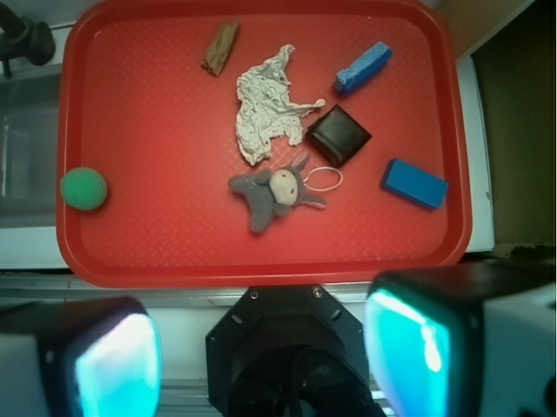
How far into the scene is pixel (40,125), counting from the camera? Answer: That's 289 mm.
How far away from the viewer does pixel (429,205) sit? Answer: The camera is 283 mm from pixel (429,205).
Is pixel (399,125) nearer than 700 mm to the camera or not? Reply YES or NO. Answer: YES
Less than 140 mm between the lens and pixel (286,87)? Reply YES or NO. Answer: NO
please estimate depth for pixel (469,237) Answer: It's 278 mm away.
